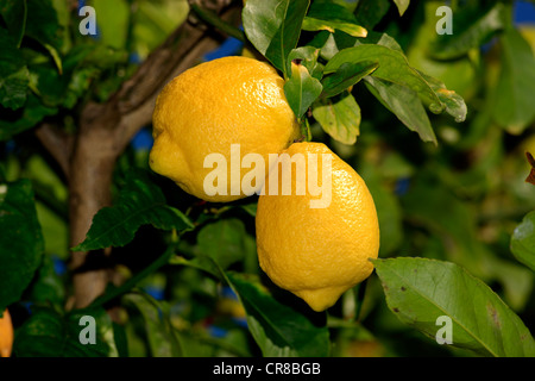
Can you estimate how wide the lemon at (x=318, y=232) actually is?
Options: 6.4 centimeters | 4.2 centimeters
6.4 centimeters
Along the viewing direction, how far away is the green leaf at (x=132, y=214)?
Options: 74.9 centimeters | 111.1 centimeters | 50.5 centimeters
50.5 centimeters
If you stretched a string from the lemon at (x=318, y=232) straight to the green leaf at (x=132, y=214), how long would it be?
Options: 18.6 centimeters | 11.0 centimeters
11.0 centimeters
